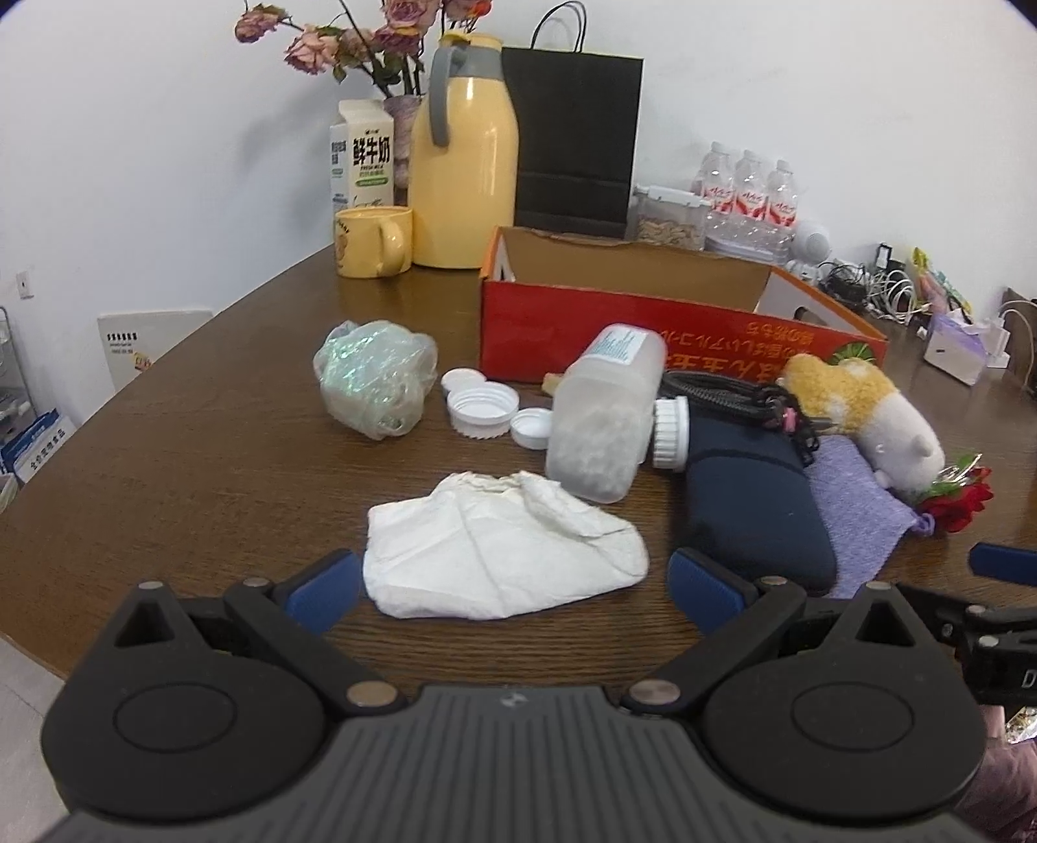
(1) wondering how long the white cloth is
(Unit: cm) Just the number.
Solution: 11.6
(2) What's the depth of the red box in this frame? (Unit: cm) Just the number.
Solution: 29.6
